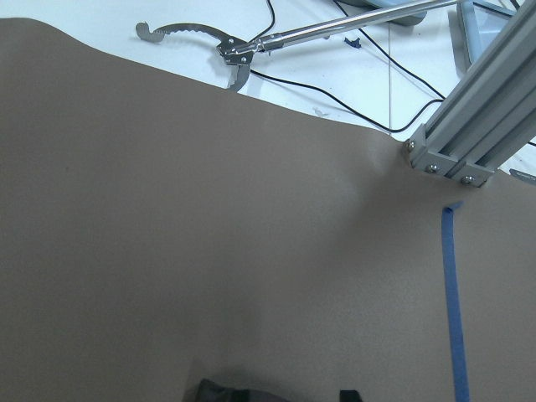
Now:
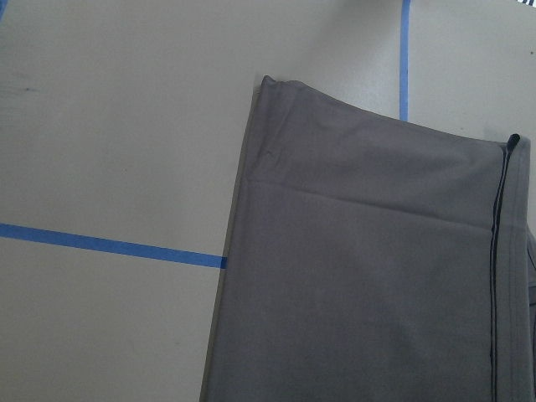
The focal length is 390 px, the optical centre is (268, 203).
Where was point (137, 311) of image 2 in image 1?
out of view
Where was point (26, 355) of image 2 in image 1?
out of view
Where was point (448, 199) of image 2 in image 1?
out of view
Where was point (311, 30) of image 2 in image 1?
[301, 268]
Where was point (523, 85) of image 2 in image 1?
out of view
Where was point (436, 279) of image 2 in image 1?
out of view
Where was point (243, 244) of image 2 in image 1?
out of view
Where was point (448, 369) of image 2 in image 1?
out of view
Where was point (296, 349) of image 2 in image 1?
out of view
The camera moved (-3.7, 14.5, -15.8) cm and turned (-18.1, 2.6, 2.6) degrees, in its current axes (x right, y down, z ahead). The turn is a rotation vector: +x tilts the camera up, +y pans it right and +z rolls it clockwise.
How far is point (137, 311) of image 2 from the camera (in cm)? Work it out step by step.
Match in image 1: out of view, so can't triangulate
Estimated depth ≈ 30.5 cm
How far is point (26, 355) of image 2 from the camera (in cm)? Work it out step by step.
Match in image 1: out of view, so can't triangulate
Estimated depth ≈ 27.9 cm
